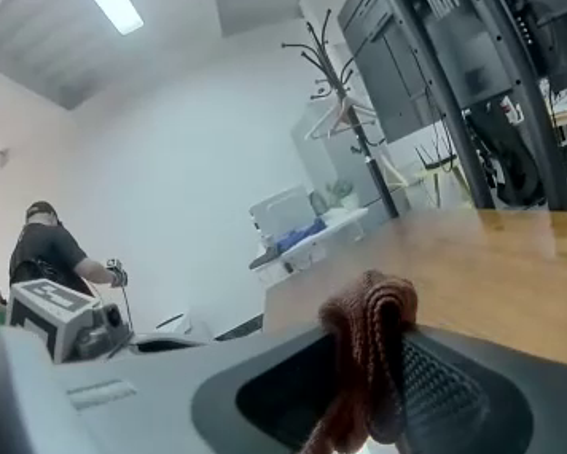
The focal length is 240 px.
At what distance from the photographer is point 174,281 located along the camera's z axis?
2.34 metres

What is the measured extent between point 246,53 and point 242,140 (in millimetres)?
916

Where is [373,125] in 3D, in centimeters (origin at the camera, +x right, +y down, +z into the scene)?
(44.2, -53.4, 111.7)

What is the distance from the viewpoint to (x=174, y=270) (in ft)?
7.64

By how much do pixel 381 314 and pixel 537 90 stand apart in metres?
0.48

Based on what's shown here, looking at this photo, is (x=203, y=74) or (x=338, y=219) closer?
(x=338, y=219)

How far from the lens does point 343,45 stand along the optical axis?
6.258ft

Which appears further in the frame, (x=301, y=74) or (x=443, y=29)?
(x=301, y=74)

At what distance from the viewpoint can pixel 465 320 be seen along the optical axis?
0.744ft

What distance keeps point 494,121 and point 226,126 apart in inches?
84.77

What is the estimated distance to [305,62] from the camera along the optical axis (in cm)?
214.7

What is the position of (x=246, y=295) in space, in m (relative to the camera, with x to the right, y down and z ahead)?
(-0.365, 0.639, 2.335)

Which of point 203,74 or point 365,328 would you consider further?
point 203,74

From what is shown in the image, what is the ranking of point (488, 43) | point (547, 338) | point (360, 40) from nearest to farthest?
point (547, 338)
point (488, 43)
point (360, 40)

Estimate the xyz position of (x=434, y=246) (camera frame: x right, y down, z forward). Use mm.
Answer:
(319, 47, 450)

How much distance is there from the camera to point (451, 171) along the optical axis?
61.05 inches

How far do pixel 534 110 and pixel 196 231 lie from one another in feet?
7.90

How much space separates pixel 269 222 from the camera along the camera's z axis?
128.7 centimetres

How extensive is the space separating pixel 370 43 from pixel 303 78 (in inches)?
62.95

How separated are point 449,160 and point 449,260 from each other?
1590 mm

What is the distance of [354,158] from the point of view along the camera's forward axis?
1561 millimetres

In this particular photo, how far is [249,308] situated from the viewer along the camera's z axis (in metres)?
2.35

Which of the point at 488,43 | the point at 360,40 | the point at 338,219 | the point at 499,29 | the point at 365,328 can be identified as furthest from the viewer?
the point at 338,219
